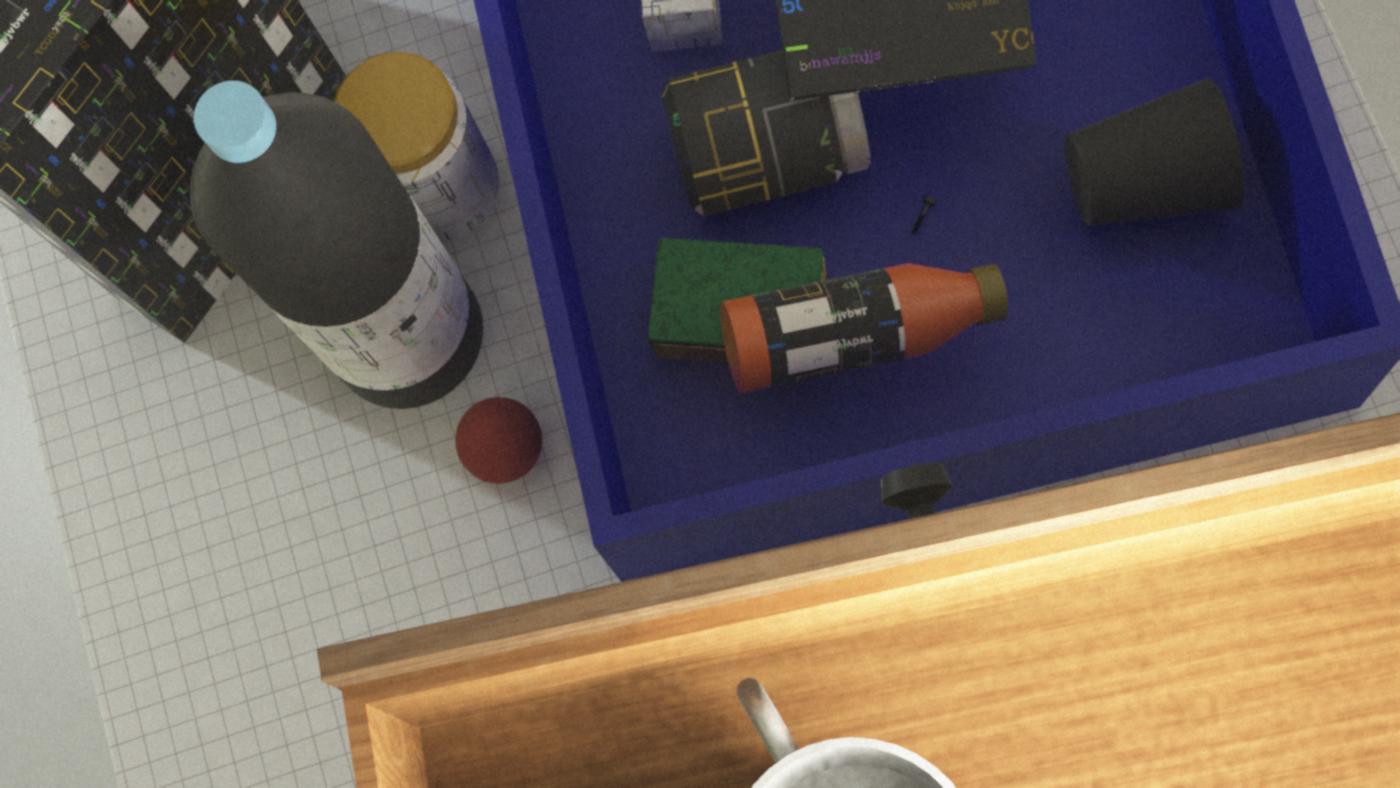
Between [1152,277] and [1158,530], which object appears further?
[1152,277]

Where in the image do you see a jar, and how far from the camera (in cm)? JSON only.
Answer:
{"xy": [425, 138], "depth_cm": 104.8}

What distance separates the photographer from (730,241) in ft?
3.733

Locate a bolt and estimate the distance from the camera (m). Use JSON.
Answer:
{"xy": [927, 205], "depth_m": 1.127}

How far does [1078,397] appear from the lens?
109.5 cm

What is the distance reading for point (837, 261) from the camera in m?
1.129

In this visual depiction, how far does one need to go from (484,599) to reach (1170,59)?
48.2cm

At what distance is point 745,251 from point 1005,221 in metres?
0.147

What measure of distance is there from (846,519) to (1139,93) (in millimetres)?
298

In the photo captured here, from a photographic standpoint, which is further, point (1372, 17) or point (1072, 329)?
point (1372, 17)

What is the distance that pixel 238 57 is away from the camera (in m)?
1.037

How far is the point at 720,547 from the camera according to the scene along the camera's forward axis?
1.049 metres

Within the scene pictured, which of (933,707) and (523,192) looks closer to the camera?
(933,707)

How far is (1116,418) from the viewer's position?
975 mm

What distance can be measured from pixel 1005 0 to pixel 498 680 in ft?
1.622

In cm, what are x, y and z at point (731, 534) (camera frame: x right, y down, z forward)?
(1.6, 7.0, 102.5)

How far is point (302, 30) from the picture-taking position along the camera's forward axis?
3.539ft

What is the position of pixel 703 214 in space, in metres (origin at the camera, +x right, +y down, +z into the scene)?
(0.002, -0.097, 1.110)

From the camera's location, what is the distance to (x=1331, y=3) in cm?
209.2
